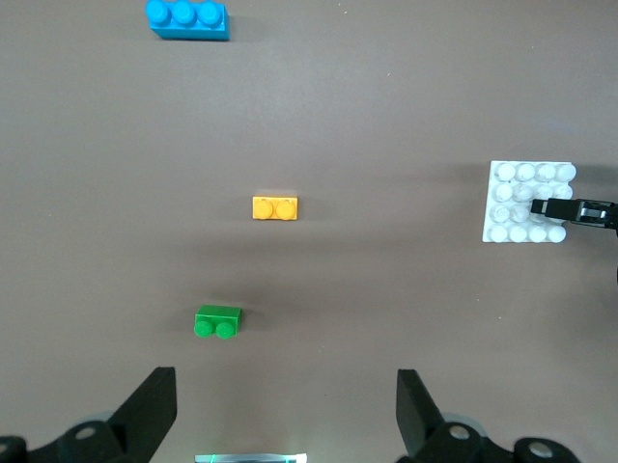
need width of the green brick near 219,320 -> 2.6 in
